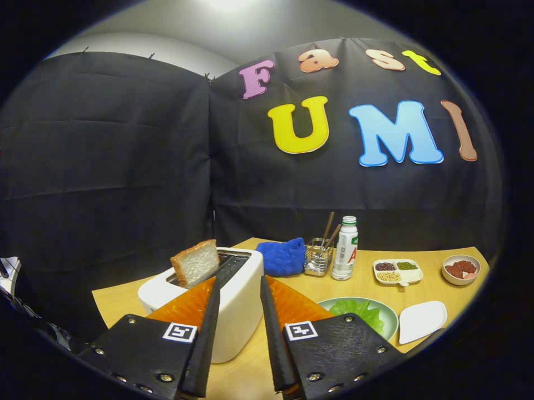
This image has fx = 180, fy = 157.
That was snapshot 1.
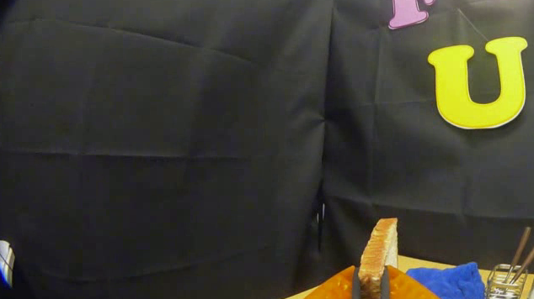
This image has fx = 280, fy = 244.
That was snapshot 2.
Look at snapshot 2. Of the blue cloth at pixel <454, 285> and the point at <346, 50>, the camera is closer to the blue cloth at pixel <454, 285>.
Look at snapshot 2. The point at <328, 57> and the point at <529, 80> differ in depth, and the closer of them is the point at <529, 80>.
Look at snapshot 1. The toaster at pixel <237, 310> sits 0.18 meters from the camera.
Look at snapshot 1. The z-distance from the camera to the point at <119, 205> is 0.66 meters.
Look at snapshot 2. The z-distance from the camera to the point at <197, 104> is 0.85 meters.
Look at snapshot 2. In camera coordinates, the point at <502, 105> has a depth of 0.53 meters.
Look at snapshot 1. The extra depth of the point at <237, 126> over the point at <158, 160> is 0.17 meters.
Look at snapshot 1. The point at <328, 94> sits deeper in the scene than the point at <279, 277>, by 0.18 meters.
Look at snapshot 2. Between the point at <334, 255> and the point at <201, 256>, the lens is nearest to the point at <201, 256>.
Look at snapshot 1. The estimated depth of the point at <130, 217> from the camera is 0.70 meters.
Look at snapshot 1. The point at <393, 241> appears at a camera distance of 0.58 meters.
